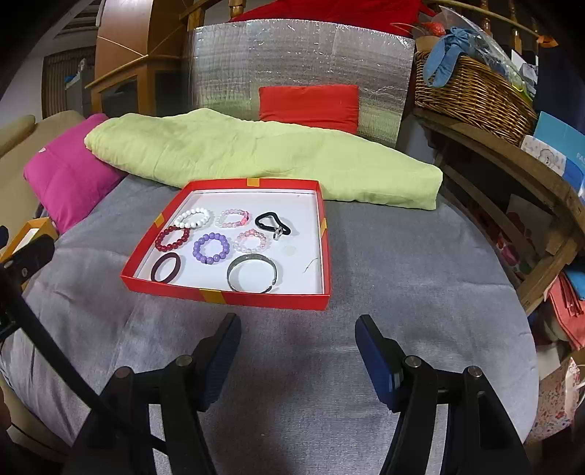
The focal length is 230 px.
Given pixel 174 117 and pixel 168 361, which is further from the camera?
pixel 174 117

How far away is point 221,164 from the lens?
1.369ft

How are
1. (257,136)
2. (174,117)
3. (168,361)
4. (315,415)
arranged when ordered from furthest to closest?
1. (174,117)
2. (257,136)
3. (168,361)
4. (315,415)

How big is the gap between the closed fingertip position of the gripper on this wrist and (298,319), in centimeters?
11.2

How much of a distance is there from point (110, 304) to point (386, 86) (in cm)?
109.3

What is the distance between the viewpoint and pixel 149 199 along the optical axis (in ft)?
1.337

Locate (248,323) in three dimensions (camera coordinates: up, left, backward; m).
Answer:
(-0.071, 0.051, -0.229)

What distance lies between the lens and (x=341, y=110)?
73.1 cm

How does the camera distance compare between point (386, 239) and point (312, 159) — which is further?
point (312, 159)

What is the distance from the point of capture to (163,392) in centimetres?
5.5

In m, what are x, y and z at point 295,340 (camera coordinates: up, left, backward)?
(-0.085, 0.001, -0.218)

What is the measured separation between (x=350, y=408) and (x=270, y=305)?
13.7 centimetres

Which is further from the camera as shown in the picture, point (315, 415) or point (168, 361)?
point (168, 361)

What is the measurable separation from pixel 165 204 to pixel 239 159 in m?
0.180

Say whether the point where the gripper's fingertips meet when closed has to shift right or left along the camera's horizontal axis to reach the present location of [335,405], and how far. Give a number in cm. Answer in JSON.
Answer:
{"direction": "right", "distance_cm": 3.4}

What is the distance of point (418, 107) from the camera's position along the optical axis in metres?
0.689

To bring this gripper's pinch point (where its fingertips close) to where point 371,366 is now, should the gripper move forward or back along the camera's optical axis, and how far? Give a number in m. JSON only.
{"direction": "back", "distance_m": 0.044}

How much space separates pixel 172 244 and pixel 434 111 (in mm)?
874

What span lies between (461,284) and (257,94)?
1004 mm

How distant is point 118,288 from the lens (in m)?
0.240

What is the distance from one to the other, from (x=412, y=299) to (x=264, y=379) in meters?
0.211

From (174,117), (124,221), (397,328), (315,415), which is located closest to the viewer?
(315,415)

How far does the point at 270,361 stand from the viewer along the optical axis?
7.86 inches

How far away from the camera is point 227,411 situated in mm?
159

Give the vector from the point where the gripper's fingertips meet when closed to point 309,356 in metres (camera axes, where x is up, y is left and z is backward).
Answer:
(-0.061, -0.011, -0.077)

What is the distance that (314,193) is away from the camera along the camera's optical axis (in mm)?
426

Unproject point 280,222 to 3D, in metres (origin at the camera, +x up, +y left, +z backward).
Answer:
(0.051, 0.023, -0.323)
